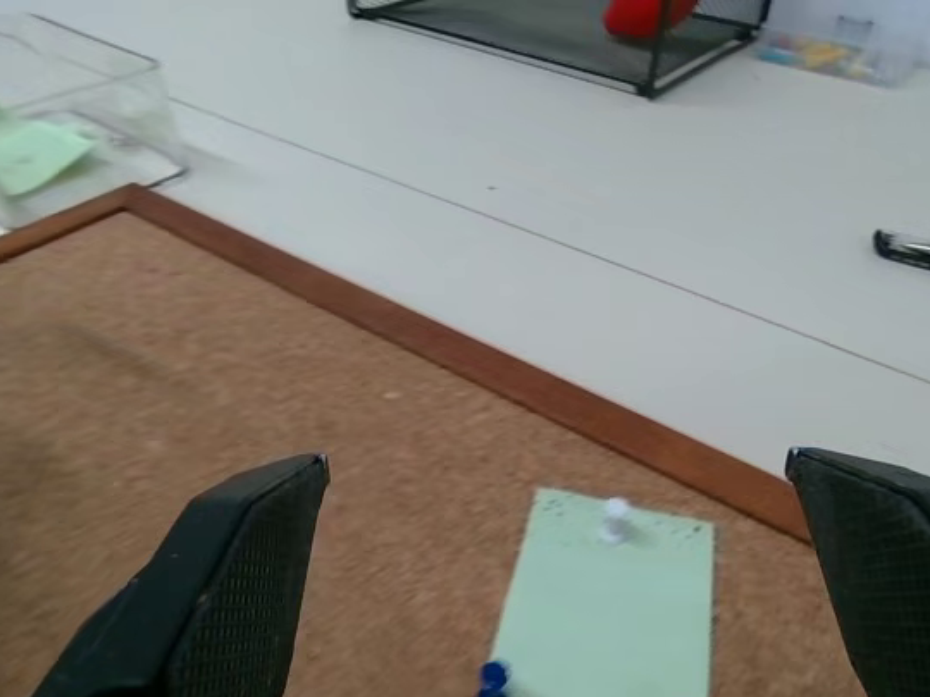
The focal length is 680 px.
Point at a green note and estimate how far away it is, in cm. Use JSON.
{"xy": [612, 642], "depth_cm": 16.0}
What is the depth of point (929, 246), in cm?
30.2
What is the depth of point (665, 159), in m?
0.380
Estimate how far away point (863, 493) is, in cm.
8.3
